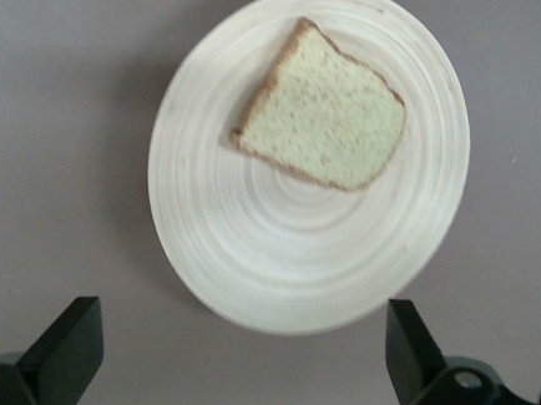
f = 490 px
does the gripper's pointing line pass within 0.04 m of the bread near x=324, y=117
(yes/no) No.
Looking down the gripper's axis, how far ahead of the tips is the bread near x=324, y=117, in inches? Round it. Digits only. 10
